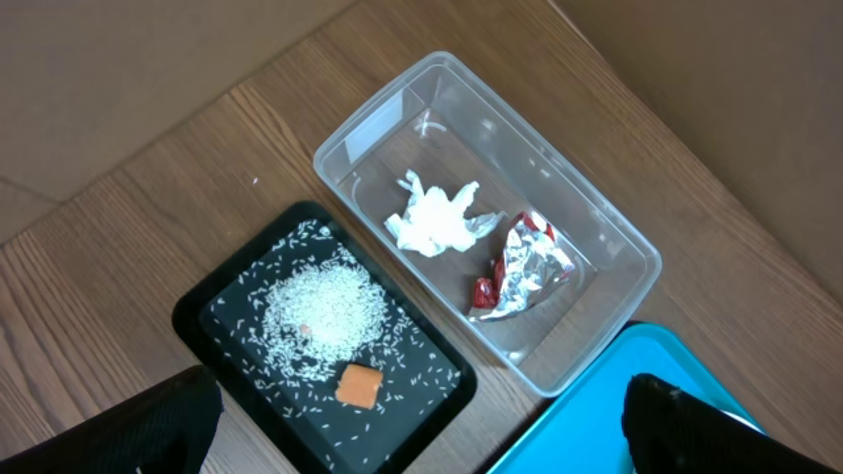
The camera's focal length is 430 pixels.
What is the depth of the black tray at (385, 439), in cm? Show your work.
True size ≈ 19.8 cm
Opposite edges: (253, 419), (397, 287)
Apparent size = sqrt((397 - 253)^2 + (419 - 287)^2) = 195 px
Depth = focal length * true size / apparent size = 430 * 19.8 / 195 = 43.7 cm
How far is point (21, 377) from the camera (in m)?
0.422
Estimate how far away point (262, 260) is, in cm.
46.7
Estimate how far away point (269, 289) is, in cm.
46.1
